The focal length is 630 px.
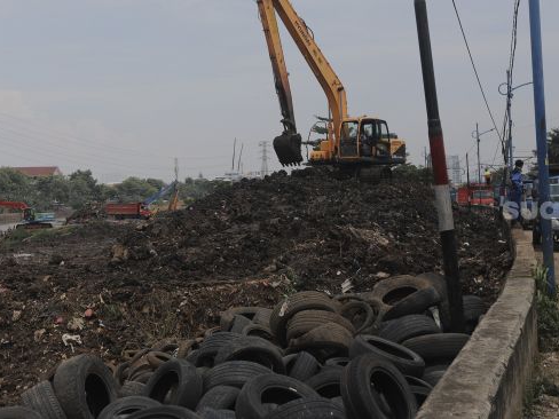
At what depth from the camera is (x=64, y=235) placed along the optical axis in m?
32.5

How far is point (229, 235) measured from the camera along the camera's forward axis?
1531 cm

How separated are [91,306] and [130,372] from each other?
3.66m

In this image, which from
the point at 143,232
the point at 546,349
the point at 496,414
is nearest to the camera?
the point at 496,414

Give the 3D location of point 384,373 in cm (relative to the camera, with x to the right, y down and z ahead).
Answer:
(70, 110, 420)

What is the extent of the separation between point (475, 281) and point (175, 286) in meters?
5.27

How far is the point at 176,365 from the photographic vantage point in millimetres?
5359

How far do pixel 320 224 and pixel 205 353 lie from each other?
860 cm

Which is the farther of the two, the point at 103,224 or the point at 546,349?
the point at 103,224

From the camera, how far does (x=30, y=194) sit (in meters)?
77.3

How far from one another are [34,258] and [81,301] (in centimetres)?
1146

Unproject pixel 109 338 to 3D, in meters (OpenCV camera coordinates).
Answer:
(-2.60, 1.97, 9.80)

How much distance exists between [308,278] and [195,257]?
3079 millimetres

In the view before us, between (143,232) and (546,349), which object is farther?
(143,232)

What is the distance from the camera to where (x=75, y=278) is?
12370 mm

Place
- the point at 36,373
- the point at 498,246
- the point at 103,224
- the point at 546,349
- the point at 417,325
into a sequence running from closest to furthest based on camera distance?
the point at 417,325 → the point at 546,349 → the point at 36,373 → the point at 498,246 → the point at 103,224

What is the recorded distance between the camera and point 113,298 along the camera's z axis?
10.9 metres

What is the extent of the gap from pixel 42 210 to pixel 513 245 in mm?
73124

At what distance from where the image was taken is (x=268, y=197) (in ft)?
62.8

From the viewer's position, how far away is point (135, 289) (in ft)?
36.7

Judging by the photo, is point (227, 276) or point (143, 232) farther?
point (143, 232)

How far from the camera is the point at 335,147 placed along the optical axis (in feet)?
78.1

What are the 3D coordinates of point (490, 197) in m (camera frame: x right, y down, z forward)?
(14.26, -0.81, 41.82)
